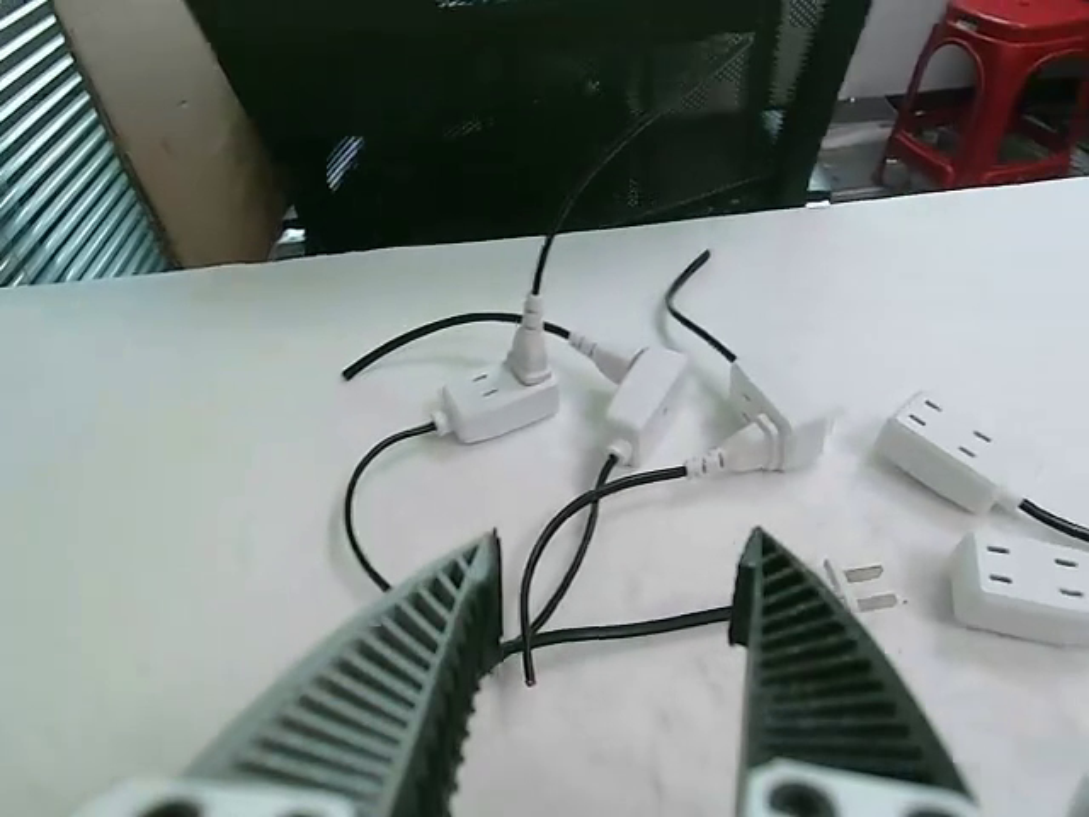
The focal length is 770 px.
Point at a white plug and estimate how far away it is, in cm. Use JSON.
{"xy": [1018, 586], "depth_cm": 25.4}
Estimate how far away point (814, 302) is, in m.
0.408
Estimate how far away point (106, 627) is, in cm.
29.1
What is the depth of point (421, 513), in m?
0.320
